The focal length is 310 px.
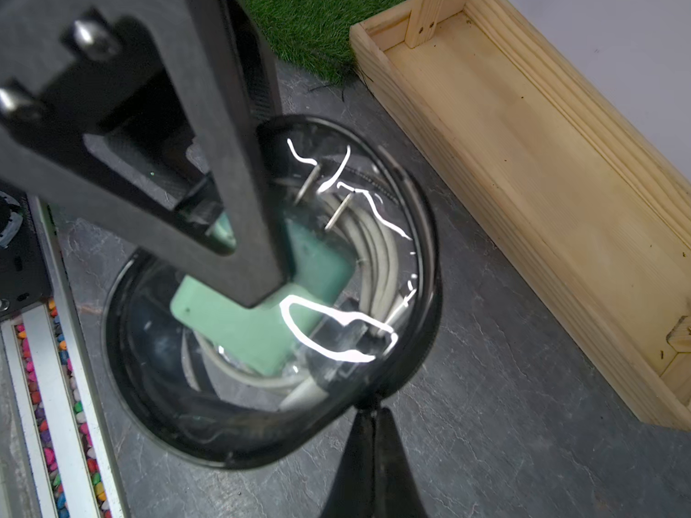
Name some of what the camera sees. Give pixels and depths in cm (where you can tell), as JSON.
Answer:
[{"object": "mint-green charger block", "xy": [260, 329], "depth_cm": 9.2}, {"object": "coiled white cable", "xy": [379, 253]}]

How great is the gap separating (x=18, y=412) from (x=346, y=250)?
40.6 centimetres

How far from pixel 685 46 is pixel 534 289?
0.342m

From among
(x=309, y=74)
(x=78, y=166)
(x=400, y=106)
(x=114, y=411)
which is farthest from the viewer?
(x=309, y=74)

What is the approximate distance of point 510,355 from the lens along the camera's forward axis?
34.5 centimetres

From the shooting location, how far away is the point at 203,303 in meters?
0.092

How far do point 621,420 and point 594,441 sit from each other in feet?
0.141

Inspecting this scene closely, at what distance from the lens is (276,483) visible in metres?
0.306

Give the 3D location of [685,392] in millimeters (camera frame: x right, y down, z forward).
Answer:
(362, 132, 302)

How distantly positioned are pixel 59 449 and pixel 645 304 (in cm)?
65.4

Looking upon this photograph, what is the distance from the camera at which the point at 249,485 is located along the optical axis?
1.000 ft

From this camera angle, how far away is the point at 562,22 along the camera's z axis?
45.9 cm

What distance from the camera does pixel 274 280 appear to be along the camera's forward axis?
0.081 metres

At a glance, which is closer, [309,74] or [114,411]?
[114,411]

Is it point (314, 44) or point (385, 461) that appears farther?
point (314, 44)

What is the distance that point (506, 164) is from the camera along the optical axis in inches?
16.03

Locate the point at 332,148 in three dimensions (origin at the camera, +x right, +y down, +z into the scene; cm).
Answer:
(-0.3, -3.0, 8.9)

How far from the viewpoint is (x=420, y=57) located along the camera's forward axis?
1.476 ft
